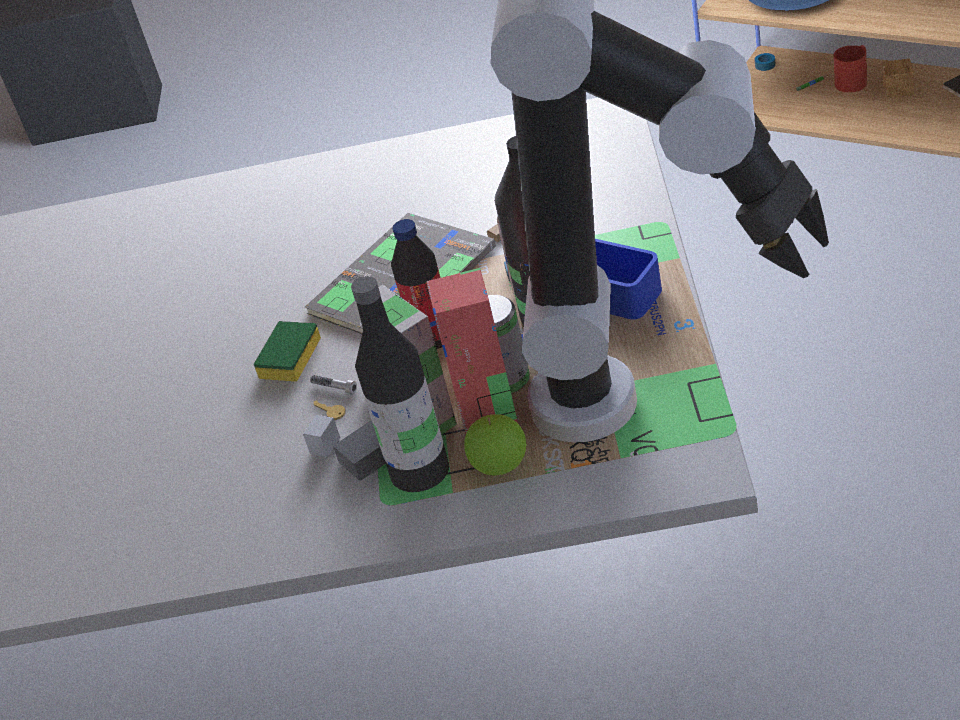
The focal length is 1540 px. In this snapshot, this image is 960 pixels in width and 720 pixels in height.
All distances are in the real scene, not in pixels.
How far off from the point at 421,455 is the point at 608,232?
0.534m

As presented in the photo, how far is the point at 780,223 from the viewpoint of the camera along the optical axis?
5.612ft

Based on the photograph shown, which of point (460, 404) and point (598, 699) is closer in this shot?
point (460, 404)

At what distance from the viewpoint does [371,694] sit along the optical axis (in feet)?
8.136

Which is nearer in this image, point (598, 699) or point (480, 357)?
point (480, 357)

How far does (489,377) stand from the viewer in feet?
6.144

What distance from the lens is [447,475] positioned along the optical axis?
191.2cm

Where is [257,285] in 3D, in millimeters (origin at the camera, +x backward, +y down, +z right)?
(-2285, -111, -330)

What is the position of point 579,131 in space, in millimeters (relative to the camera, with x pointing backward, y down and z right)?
(-1656, -246, 107)

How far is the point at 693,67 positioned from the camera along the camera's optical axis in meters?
1.658

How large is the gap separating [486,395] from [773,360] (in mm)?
1139

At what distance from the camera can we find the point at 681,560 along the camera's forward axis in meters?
2.569

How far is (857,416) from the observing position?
2.742 m

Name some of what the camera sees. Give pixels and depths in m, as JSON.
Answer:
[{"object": "sponge", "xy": [287, 351], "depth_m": 2.109}, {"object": "block", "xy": [321, 435], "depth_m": 1.955}]

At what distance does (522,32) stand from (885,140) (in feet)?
6.461

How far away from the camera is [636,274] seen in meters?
2.116

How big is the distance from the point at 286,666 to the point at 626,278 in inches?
36.11

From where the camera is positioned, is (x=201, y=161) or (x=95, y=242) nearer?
(x=95, y=242)
